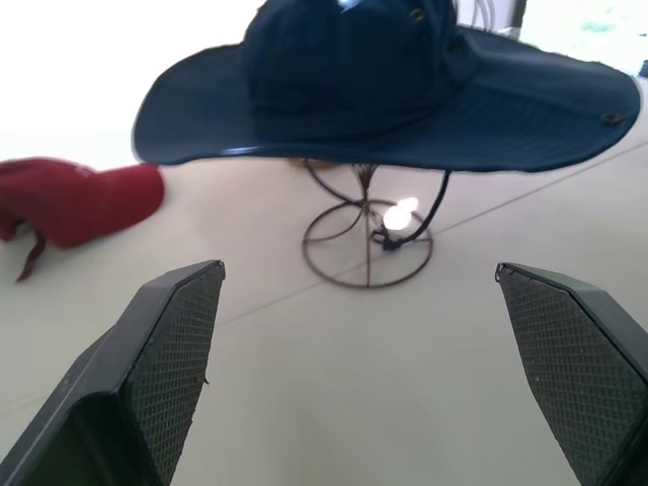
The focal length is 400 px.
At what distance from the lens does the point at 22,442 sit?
2.07 inches

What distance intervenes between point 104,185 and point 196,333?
57.4cm

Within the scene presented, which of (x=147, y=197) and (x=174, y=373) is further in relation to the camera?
(x=147, y=197)

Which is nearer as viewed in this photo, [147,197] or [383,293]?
[383,293]

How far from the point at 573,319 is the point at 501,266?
0.032 metres

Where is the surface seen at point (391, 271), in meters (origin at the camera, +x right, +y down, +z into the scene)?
(0.077, 0.030, 0.451)

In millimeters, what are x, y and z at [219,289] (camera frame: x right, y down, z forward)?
(-26, 11, 101)

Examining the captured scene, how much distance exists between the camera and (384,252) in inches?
18.70

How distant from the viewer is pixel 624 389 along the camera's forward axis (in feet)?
0.202

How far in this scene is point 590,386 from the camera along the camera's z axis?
0.069 metres

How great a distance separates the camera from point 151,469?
0.063 meters

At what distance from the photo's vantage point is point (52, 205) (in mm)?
528

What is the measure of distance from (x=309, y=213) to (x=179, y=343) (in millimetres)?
470

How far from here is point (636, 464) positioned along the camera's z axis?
0.060m

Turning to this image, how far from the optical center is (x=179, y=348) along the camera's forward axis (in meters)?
0.073

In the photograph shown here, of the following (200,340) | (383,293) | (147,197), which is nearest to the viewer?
(200,340)

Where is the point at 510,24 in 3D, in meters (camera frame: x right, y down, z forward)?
(0.509, -0.600, 1.062)

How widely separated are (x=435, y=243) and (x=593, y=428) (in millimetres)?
418

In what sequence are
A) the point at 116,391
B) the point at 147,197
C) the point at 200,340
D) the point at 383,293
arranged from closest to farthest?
1. the point at 116,391
2. the point at 200,340
3. the point at 383,293
4. the point at 147,197

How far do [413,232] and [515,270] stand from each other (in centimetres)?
40.3

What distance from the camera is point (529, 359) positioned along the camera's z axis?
90mm

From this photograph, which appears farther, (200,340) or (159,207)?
(159,207)

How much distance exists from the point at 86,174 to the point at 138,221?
9.8 centimetres
